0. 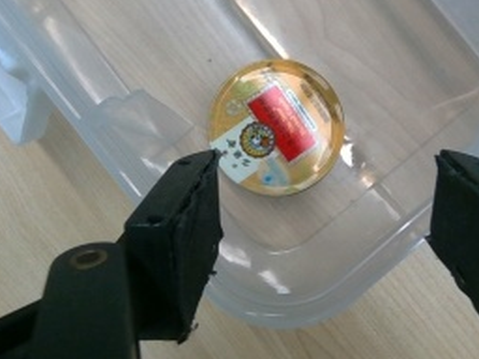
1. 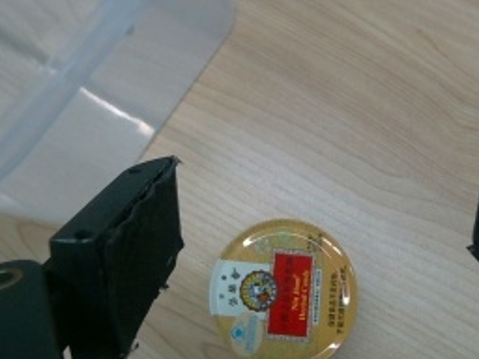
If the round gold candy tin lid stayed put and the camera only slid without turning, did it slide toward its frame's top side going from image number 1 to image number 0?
No

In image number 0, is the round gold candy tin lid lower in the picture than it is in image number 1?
No

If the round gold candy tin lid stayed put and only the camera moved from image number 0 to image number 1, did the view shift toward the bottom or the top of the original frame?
The top

